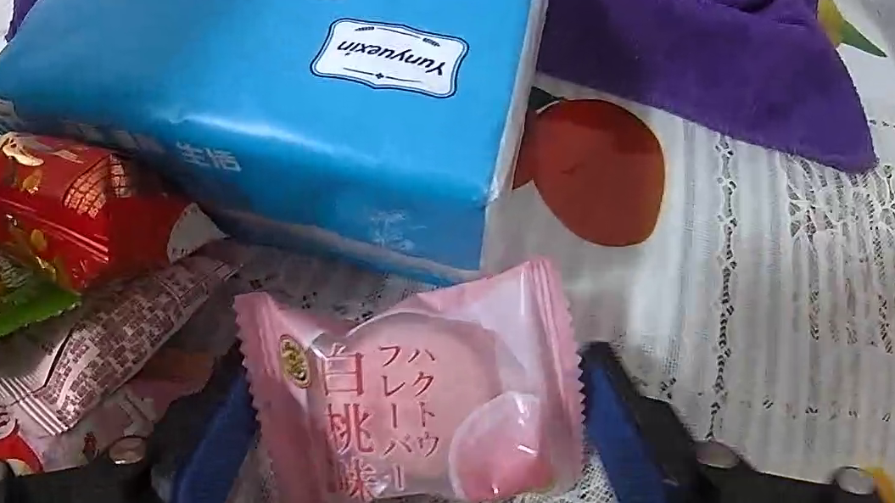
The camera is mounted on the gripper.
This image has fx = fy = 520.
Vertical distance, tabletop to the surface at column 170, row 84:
56 millimetres
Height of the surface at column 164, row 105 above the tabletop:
55 millimetres
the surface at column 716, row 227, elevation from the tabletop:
0 millimetres
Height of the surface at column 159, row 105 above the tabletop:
55 millimetres
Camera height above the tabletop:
123 millimetres
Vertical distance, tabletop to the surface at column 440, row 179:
53 millimetres
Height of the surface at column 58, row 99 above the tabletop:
54 millimetres
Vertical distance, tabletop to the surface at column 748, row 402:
0 millimetres
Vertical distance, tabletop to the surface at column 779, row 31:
36 millimetres
